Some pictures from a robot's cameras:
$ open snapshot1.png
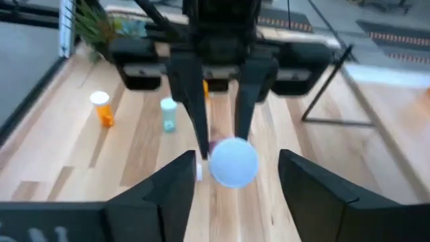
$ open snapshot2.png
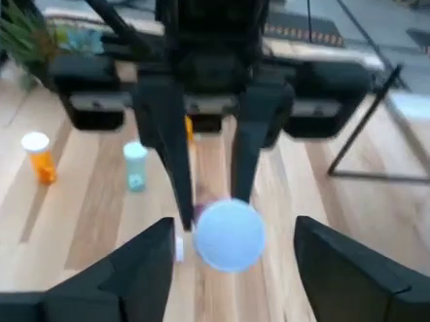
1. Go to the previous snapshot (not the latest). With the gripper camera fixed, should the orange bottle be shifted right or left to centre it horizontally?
right
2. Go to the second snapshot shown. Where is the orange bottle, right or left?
left
